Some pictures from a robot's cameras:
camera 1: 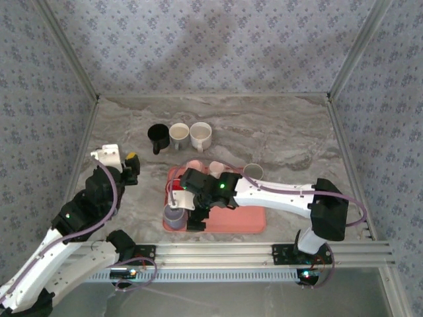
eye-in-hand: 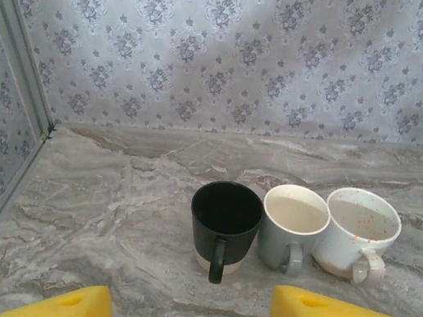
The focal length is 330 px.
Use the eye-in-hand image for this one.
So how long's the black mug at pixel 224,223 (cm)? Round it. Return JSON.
{"answer_cm": 12}

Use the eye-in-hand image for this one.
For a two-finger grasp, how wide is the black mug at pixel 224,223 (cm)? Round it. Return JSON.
{"answer_cm": 8}

